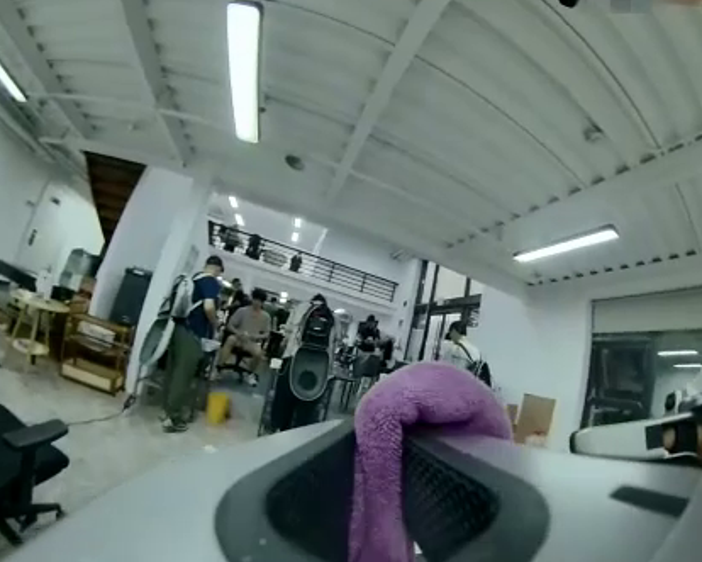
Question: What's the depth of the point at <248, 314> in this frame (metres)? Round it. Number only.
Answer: 3.48

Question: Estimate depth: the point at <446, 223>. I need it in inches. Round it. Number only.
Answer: 120

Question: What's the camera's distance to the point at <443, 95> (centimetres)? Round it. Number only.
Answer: 150

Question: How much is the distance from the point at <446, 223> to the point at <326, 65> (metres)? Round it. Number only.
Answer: 2.22

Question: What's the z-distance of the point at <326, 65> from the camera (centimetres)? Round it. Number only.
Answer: 149

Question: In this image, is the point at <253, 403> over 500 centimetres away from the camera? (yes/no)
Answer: no

